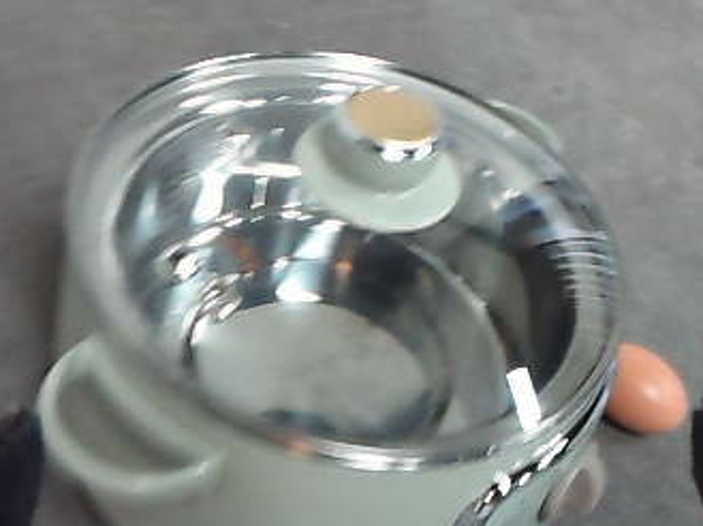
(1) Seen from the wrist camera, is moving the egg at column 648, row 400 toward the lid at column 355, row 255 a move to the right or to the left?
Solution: left
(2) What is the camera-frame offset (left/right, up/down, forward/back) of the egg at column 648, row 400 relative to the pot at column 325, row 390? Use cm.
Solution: right by 17.3 cm, down by 1.2 cm and forward by 3.9 cm
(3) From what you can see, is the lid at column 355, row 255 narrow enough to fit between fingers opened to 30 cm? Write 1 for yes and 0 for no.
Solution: 1
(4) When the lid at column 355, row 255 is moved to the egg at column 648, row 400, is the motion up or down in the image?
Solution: down
